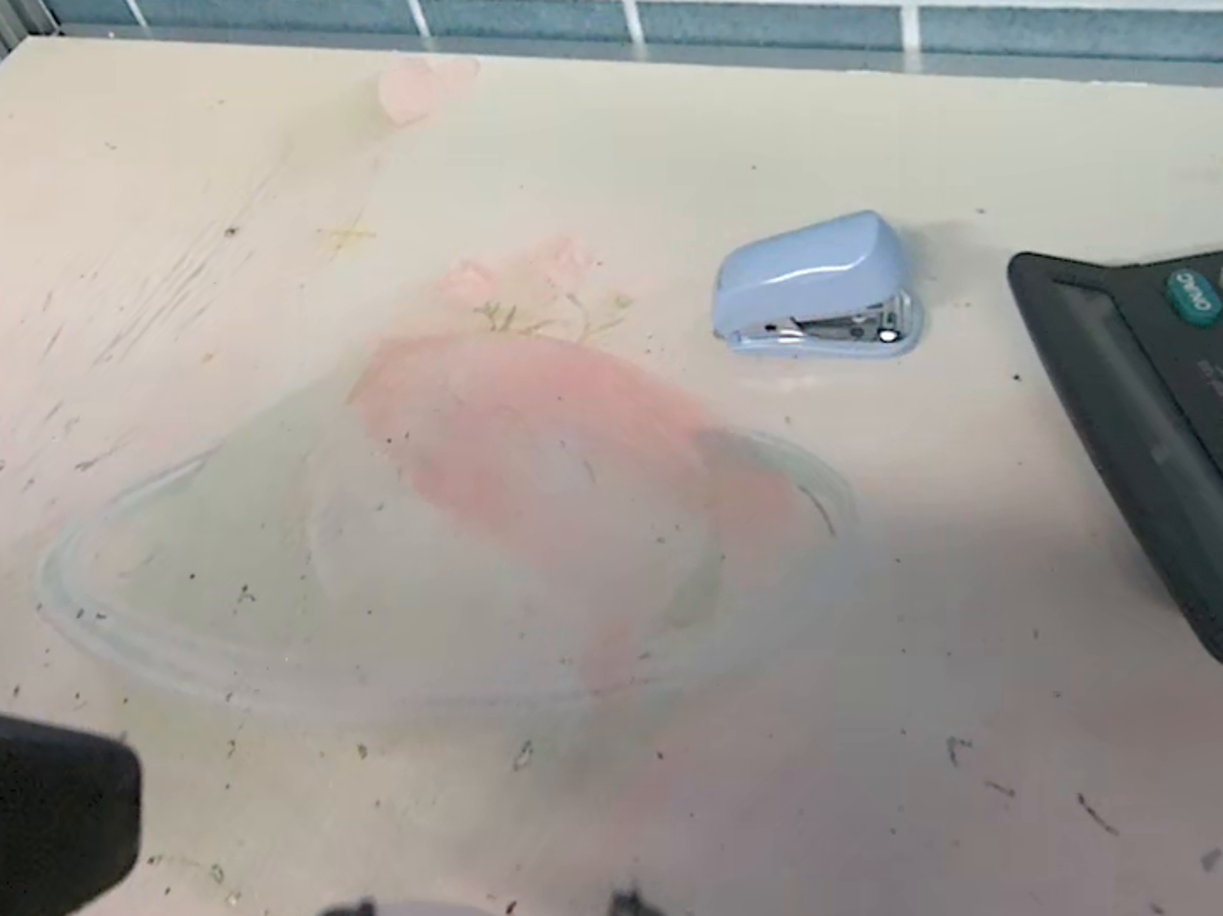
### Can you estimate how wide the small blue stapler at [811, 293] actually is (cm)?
About 5.7 cm across.

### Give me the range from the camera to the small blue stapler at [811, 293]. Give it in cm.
Looks like 35.9 cm.

